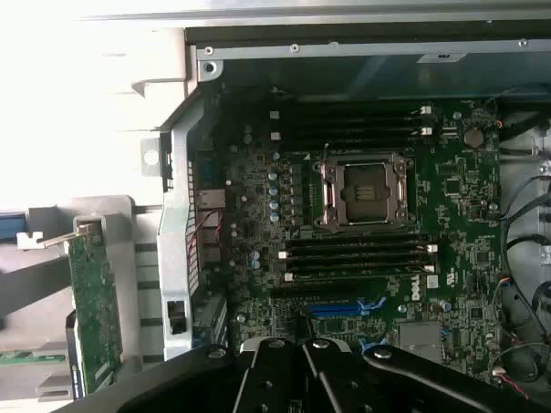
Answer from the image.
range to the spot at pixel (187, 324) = 8.3 inches.
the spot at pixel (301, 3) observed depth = 14.6 inches.
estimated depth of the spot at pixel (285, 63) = 8.9 inches.
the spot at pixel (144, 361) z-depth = 14.9 inches.
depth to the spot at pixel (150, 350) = 14.9 inches.
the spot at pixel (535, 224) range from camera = 15.1 inches.
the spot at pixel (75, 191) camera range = 14.7 inches.
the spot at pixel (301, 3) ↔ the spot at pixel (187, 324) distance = 13.1 inches.
